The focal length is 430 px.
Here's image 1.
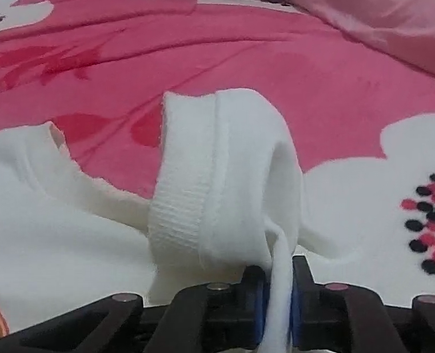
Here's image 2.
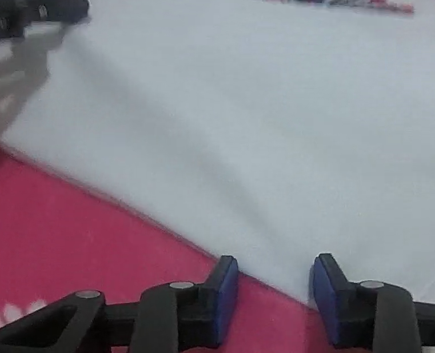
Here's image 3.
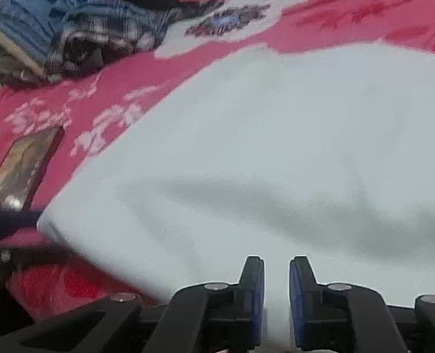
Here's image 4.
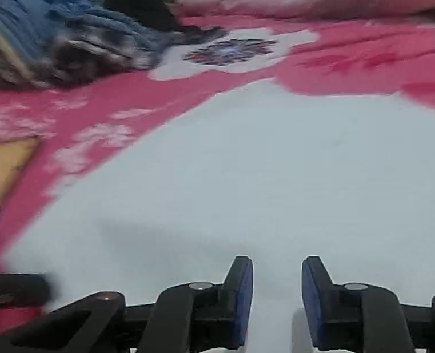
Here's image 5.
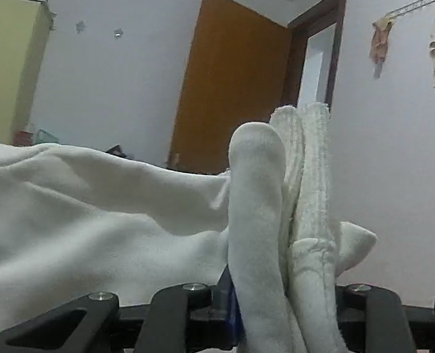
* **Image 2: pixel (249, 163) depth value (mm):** 171
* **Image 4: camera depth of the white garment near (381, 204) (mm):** 212
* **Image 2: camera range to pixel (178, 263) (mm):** 155
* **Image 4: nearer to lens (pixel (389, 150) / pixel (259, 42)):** pixel (389, 150)
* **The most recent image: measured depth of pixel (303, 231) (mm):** 109
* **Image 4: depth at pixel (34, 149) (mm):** 355
